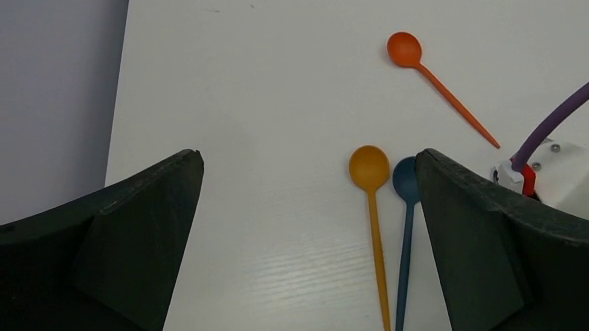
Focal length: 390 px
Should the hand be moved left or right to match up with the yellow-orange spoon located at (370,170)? right
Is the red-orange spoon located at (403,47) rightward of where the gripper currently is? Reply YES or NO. YES
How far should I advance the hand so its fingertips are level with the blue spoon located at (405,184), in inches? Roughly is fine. 4 in
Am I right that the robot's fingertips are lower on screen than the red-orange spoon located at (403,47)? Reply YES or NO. YES
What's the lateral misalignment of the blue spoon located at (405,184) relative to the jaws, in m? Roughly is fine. right by 0.09 m
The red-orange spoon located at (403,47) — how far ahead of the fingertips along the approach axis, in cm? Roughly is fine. 27 cm
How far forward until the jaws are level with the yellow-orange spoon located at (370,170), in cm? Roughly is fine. 12 cm
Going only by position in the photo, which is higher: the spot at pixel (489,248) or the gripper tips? the gripper tips
